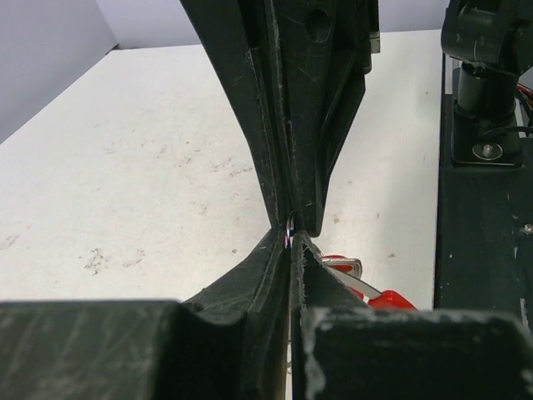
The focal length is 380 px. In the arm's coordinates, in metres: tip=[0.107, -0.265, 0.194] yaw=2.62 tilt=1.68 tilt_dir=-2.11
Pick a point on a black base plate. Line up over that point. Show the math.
Black base plate: pixel (504, 242)
Spot straight below the gripper: (338, 396)
Error right in the picture ≈ 0.157 m
Error up in the picture ≈ 0.120 m
Picture right, in the arm's axes = (cos(yaw), sin(yaw)) = (cos(2.62), sin(2.62)) = (-0.867, 0.498)
Picture up, in the arm's axes = (-sin(yaw), cos(yaw)) = (-0.498, -0.867)
Move = error right * picture right + error up * picture up = 0.157 * (-0.867, 0.498) + 0.120 * (-0.498, -0.867) = (-0.196, -0.026) m
New position = tip + move = (0.107, -0.265) + (-0.196, -0.026) = (-0.089, -0.291) m
Length of the move = sqrt((-0.196)^2 + (-0.026)^2) = 0.198 m
Lined up to begin with (within 0.02 m)? 0.198 >= 0.02, so no
